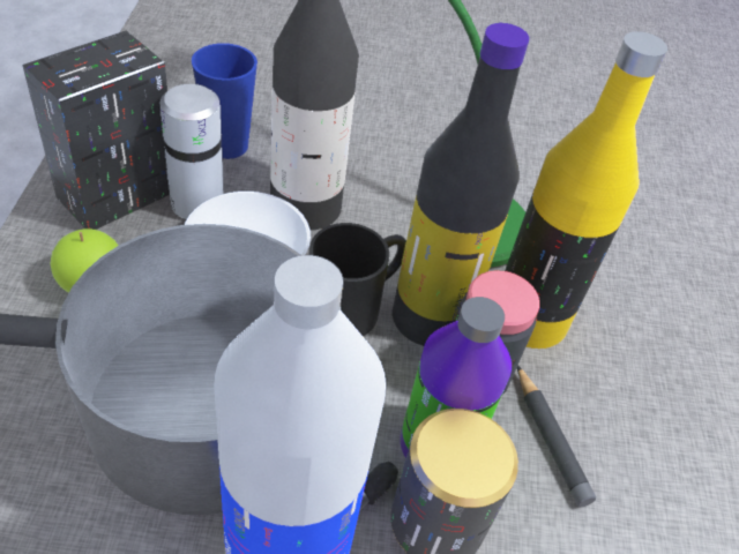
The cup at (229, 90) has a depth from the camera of 78.3 cm.
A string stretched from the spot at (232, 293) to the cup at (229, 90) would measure 22.5 cm.
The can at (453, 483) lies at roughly 50.6 cm from the camera.
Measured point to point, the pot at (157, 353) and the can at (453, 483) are 30.0 cm apart.
